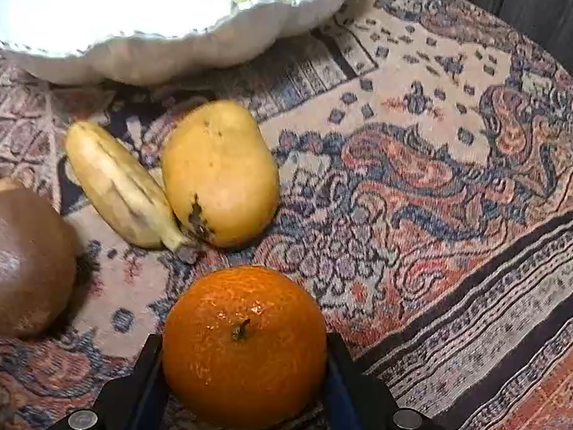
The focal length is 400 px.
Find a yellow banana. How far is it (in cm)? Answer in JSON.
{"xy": [116, 186], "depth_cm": 16.8}
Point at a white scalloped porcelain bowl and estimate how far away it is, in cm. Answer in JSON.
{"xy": [99, 4], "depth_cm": 27.3}
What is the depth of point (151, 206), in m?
0.164
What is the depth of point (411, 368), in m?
0.145
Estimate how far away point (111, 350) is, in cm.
15.8
